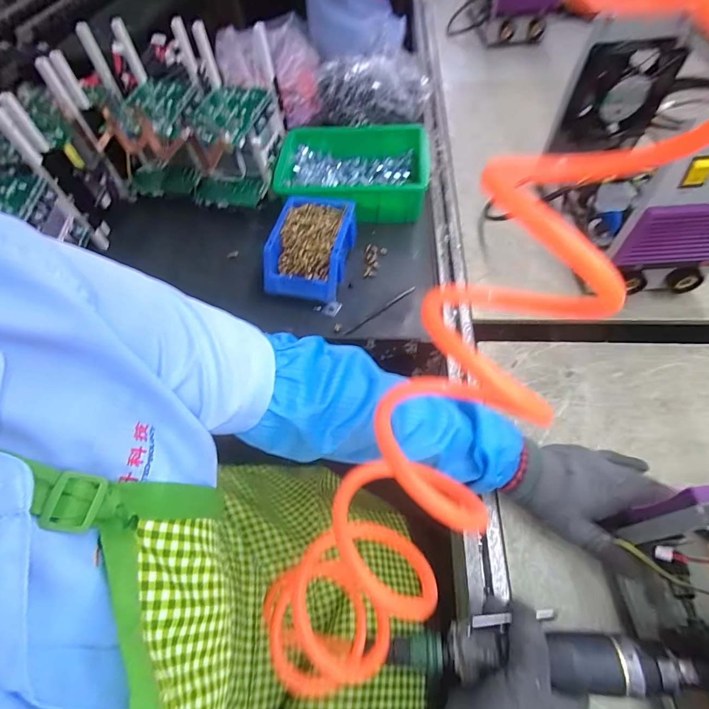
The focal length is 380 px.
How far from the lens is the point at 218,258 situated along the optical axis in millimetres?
642

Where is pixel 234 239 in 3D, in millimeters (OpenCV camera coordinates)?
(-204, -195, 648)

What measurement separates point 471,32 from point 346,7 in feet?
1.635

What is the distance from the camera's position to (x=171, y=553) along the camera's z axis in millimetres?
241

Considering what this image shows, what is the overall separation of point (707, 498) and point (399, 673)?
0.346 m

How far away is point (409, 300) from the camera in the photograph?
55.6 cm

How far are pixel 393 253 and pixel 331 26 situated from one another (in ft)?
3.944

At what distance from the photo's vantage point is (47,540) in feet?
0.604

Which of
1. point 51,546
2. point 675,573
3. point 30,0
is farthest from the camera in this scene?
point 30,0

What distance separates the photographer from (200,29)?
60.8cm

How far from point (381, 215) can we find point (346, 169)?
145 mm

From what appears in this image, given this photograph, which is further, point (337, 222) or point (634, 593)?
point (337, 222)

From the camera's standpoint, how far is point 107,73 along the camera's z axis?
26.83 inches

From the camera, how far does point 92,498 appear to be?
198 mm

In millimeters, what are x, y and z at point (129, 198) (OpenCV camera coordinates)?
(-424, -294, 720)

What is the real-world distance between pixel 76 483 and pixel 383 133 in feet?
2.257

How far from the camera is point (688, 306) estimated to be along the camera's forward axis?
51.8cm

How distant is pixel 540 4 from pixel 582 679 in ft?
4.198

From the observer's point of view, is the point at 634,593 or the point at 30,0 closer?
the point at 634,593

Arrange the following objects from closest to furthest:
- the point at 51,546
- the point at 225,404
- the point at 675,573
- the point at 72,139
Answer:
the point at 51,546
the point at 225,404
the point at 675,573
the point at 72,139

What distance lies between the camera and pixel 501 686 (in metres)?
0.273

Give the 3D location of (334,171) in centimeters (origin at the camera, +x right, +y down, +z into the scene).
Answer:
(-3.6, -32.7, 68.5)
